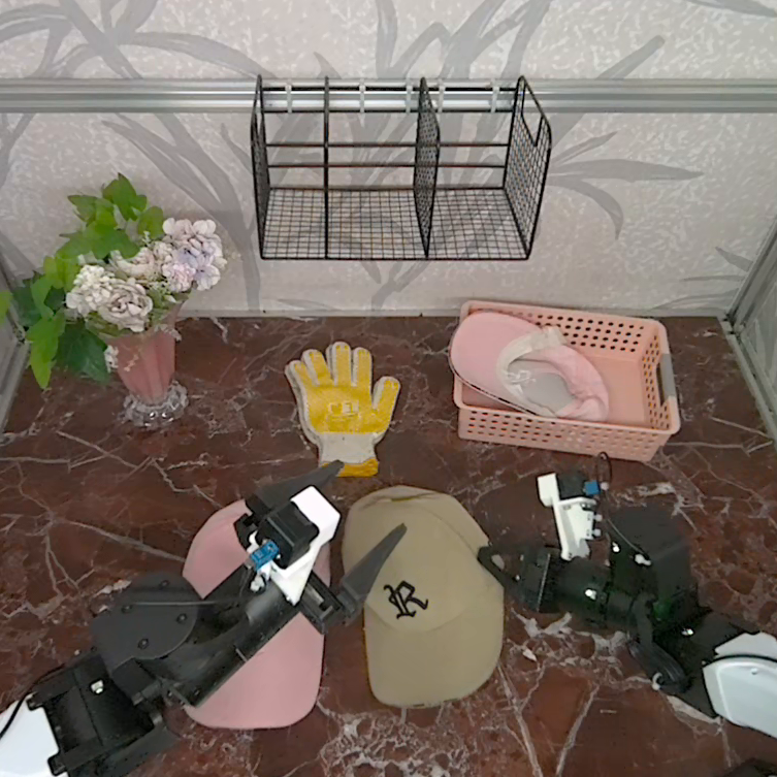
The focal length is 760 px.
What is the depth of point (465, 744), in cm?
82.0
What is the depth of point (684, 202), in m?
1.120
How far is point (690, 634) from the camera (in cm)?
65.4
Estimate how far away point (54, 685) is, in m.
0.529
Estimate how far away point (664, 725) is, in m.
0.838
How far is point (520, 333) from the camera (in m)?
1.111
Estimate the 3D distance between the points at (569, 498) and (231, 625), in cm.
39.1
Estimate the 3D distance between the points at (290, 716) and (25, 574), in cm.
38.1
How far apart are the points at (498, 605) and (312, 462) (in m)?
0.343
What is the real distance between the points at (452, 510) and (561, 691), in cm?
23.8
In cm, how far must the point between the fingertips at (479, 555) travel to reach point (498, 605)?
5.6
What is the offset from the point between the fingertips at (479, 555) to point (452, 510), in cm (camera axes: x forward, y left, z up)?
2.5, 2.6, 4.6
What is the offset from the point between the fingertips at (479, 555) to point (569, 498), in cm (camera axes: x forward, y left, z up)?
-6.0, -8.2, 7.2
